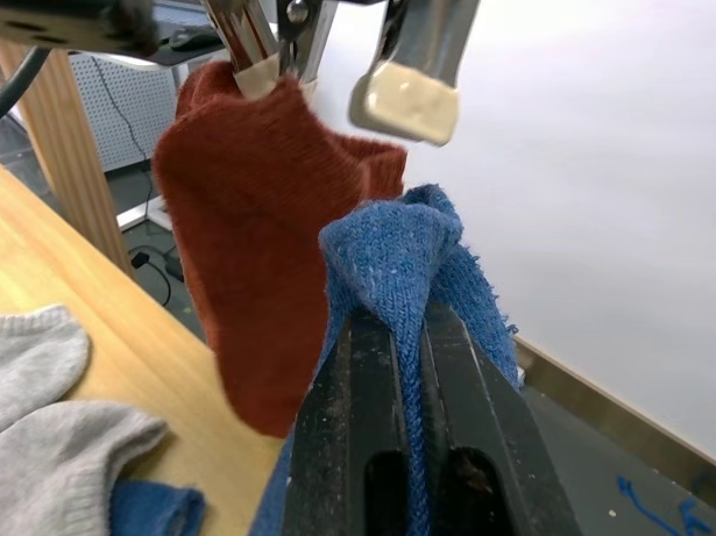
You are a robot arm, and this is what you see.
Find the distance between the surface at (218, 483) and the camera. Maybe 21.9 centimetres.
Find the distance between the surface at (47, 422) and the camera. Maybe 22.4 centimetres.
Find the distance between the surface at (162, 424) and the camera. Maybe 23.0 centimetres.
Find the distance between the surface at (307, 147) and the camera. Maybe 11.9 centimetres.
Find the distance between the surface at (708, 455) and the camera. Maybe 85.6 centimetres.
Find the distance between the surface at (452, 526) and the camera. Maybe 6.1 centimetres.
